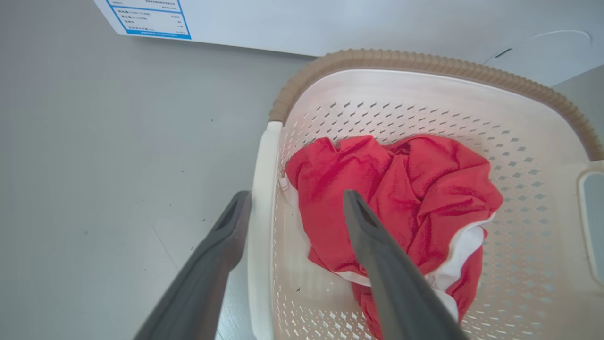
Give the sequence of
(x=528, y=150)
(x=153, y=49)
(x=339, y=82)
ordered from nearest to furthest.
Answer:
(x=339, y=82) → (x=528, y=150) → (x=153, y=49)

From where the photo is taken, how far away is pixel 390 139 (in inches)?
10.80

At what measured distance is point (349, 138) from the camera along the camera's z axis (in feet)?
0.860

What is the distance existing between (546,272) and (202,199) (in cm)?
36.4

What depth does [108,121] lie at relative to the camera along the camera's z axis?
0.820 feet

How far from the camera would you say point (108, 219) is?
0.783ft

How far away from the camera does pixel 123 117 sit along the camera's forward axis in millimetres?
254

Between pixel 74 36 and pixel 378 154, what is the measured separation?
1.219ft

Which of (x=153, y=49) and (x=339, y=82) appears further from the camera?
(x=153, y=49)

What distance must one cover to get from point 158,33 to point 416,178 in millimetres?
322

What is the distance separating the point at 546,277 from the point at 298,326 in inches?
9.72

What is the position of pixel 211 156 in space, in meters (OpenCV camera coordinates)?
(-0.105, -0.027, 0.271)

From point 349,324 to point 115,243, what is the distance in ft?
0.835

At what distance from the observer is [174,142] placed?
26.3 centimetres

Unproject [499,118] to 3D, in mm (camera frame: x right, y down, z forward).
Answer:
(185, -57, 212)

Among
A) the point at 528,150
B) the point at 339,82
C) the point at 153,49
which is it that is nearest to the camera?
the point at 339,82

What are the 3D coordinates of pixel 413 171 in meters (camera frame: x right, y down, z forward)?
(0.119, -0.009, 0.246)

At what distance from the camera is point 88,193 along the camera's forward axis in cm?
23.7

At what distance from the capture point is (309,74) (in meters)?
0.148

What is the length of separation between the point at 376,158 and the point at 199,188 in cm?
20.1

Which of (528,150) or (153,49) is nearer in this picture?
(528,150)

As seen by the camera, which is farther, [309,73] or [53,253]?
[53,253]

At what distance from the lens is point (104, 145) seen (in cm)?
24.6
